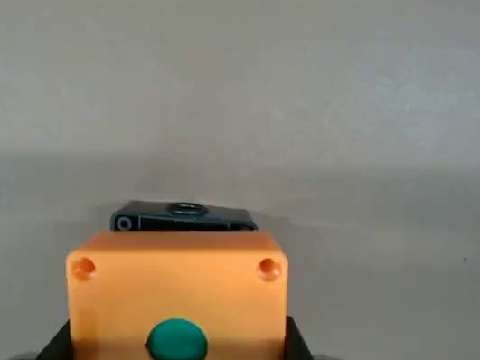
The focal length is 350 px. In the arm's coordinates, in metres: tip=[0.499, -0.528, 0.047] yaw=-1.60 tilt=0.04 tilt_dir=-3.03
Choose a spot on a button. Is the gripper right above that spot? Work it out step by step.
Button: pixel (176, 344)
Going straight down, the gripper lands at: (184, 324)
Offset right in the picture ≈ -0.001 m
Offset up in the picture ≈ 0.007 m (measured parallel to the ground, though from here the point appears below the landing spot)
Picture right, in the arm's axes = (cos(yaw), sin(yaw)) = (cos(-1.60), sin(-1.60)) = (-0.029, -1.000)
Picture up, in the arm's axes = (-sin(yaw), cos(yaw)) = (1.000, -0.029)
Move = offset right * picture right + offset up * picture up = -0.001 * (-0.029, -1.000) + 0.007 * (1.000, -0.029) = (0.007, 0.001) m
Target = tip + move = (0.499, -0.528) + (0.007, 0.001) = (0.506, -0.527) m
Length of the move = sqrt(0.007^2 + 0.001^2) = 0.007 m
Lined up (within 0.02 m)? 0.007 < 0.02, so yes
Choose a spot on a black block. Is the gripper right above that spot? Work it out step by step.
Black block: pixel (183, 216)
Going straight down, the gripper lands at: (184, 324)
Offset right in the picture ≈ -0.001 m
Offset up in the picture ≈ 0.044 m
Picture right, in the arm's axes = (cos(yaw), sin(yaw)) = (cos(-1.60), sin(-1.60)) = (-0.029, -1.000)
Picture up, in the arm's axes = (-sin(yaw), cos(yaw)) = (1.000, -0.029)
Move = offset right * picture right + offset up * picture up = -0.001 * (-0.029, -1.000) + 0.044 * (1.000, -0.029) = (0.044, 0.000) m
Target = tip + move = (0.499, -0.528) + (0.044, 0.000) = (0.543, -0.528) m
Length of the move = sqrt(0.044^2 + 0.000^2) = 0.044 m
Lined up (within 0.02 m)? 0.044 >= 0.02, so no
